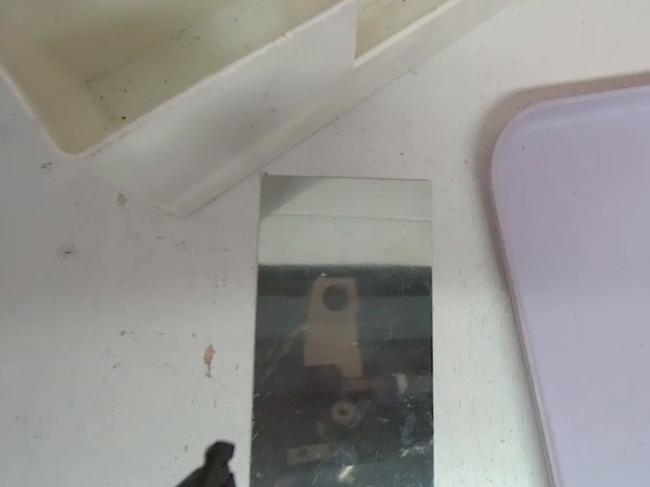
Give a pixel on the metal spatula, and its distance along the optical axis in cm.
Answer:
(344,311), 22.1 cm

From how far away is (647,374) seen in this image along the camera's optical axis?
8.36 inches

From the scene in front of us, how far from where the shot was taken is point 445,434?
0.215 m

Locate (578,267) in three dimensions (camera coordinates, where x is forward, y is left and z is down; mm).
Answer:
(218, -117, 11)

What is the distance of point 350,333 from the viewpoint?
22.0 cm

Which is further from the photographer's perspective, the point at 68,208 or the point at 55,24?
the point at 68,208

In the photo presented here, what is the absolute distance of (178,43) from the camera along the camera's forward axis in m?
0.230

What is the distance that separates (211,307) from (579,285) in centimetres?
15.7

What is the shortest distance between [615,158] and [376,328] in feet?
0.451

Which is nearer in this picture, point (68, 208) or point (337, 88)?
point (337, 88)

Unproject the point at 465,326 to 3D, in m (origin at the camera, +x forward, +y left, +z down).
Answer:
(0.219, -0.062, 0.034)

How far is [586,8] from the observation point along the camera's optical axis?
0.759ft

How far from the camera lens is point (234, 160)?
0.201 metres

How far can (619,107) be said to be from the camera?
0.225 m

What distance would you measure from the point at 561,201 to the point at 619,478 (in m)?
0.120

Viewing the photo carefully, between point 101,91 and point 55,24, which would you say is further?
point 101,91

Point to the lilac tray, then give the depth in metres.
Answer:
[648, 311], 0.215 metres

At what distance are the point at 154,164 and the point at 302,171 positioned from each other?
73mm

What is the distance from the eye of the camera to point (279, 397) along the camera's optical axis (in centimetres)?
21.9
